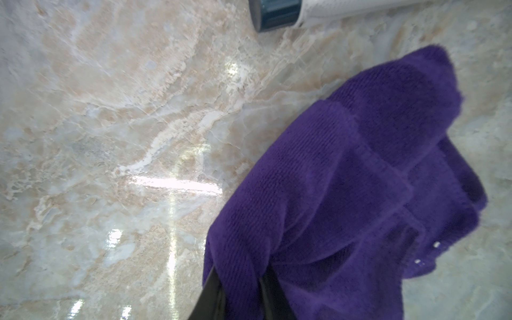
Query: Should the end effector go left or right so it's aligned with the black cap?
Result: Right
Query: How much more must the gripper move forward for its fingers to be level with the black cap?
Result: 3.8 centimeters
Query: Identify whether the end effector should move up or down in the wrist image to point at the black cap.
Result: Up
